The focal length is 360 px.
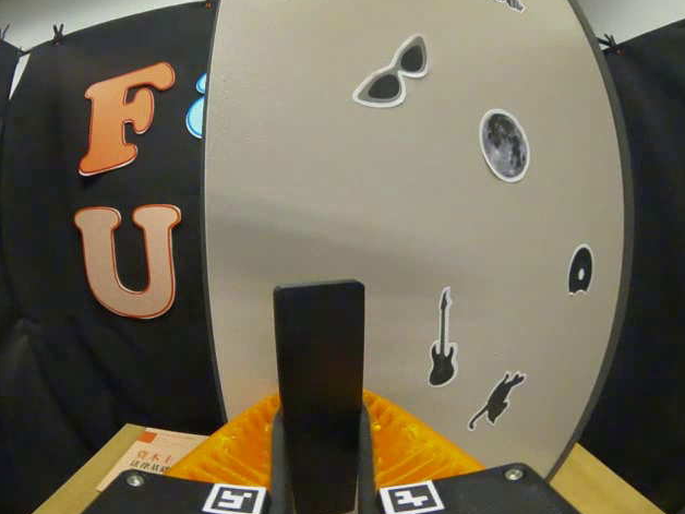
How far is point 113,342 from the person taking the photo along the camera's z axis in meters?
0.695

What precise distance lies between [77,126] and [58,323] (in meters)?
0.580

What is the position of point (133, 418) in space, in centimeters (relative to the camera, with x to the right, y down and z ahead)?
(-53.0, 48.9, 72.0)

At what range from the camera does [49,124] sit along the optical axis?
2.132 ft

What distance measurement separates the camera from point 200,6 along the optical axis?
674mm

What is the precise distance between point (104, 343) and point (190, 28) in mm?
935

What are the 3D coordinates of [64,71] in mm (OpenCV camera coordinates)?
(-787, -606, 647)

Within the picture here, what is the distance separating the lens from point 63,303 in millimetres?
679

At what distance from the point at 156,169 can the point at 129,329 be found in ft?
1.364

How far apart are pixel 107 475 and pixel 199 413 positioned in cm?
29.9

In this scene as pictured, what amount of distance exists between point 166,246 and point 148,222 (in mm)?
73

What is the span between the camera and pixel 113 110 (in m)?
0.668

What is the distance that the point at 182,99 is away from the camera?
2.224ft

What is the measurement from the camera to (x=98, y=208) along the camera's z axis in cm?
67.2

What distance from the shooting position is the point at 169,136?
67.7 cm

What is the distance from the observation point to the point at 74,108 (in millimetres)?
659

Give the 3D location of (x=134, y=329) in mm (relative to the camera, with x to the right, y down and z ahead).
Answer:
(-464, 191, 693)

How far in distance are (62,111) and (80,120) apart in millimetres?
89
